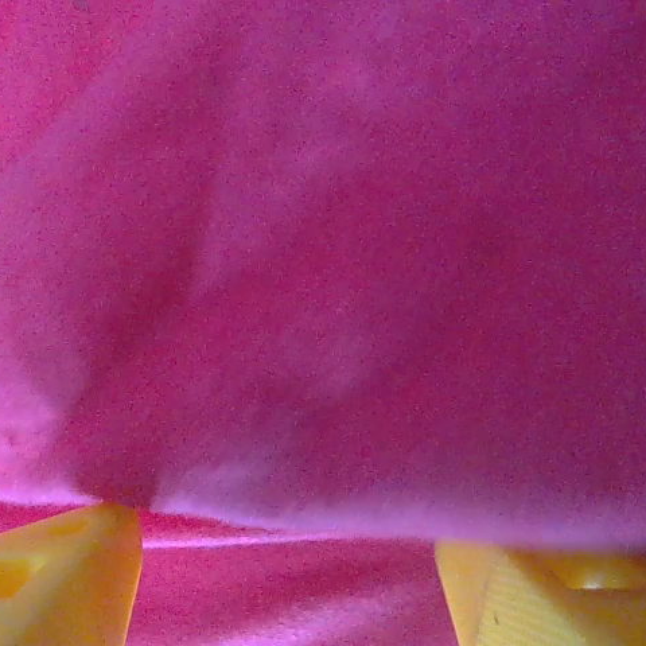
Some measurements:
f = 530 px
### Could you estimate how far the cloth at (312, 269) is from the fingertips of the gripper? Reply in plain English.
About 46 millimetres straight-line.

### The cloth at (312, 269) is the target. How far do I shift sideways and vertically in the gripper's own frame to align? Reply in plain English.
The gripper should go 3 millimetres to the right and 45 millimetres up.

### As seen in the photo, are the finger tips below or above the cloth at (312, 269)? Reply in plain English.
The finger tips appear below the cloth at (312, 269) in the photo.

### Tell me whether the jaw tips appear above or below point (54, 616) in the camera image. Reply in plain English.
The jaw tips appear above point (54, 616) in the camera image.

